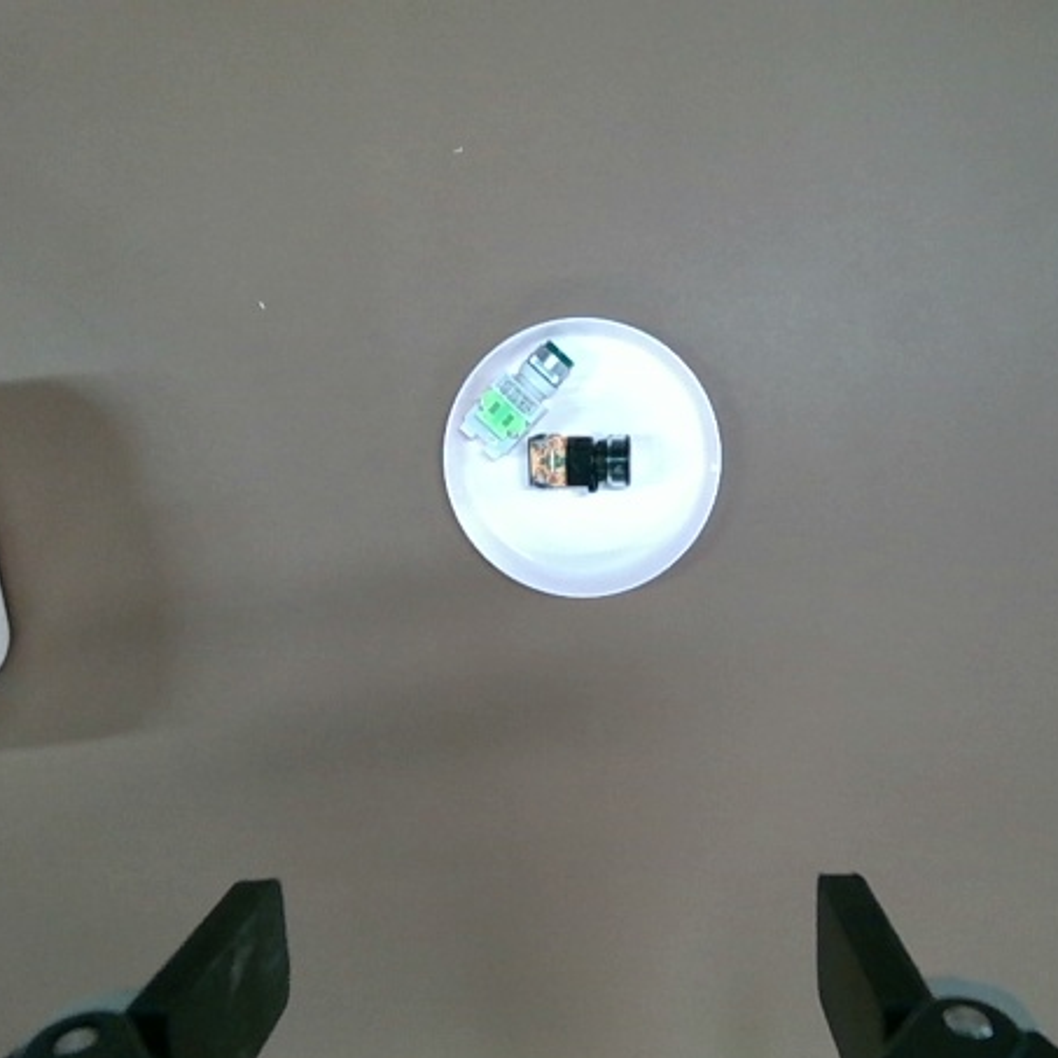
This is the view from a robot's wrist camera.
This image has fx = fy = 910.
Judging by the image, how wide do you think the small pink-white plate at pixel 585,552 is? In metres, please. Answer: It measures about 0.185 m.
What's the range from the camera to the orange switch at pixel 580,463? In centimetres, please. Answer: 59.1 cm from the camera.
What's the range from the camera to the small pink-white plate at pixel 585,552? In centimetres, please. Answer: Maybe 62.5 cm.
